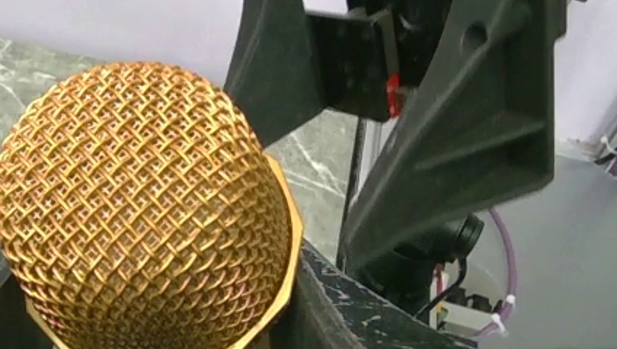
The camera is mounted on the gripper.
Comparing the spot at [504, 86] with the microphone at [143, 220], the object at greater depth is the spot at [504, 86].
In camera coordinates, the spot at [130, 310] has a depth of nine centimetres.
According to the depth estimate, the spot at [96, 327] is nine centimetres from the camera.
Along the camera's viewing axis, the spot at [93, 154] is nine centimetres out.
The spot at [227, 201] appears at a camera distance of nine centimetres.
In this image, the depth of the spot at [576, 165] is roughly eighty-two centimetres.
